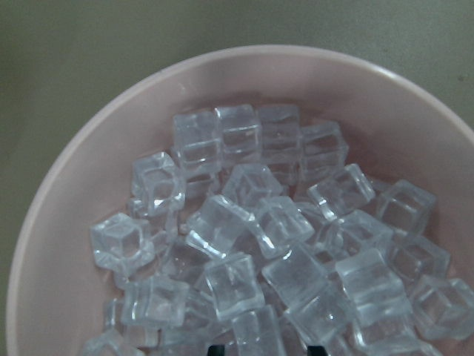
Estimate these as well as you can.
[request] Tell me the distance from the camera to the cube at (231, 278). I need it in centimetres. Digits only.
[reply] 16
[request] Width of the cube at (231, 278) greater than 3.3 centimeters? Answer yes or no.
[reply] No.
